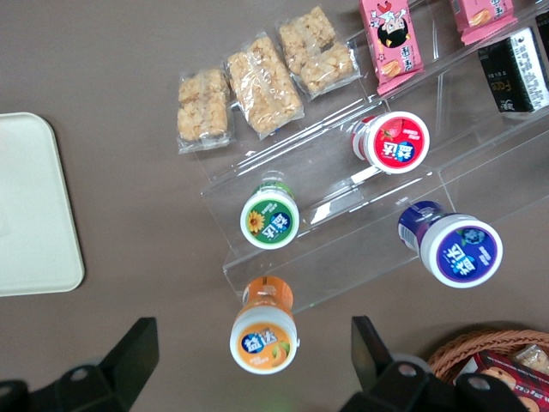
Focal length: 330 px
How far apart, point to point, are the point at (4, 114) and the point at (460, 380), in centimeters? Approx. 59.3 cm
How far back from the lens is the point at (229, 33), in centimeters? Approx. 43.3 cm
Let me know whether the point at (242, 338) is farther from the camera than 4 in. Yes
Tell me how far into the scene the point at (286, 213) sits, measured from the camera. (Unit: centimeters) Approx. 30.5 cm
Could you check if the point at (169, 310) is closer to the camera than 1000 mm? Yes
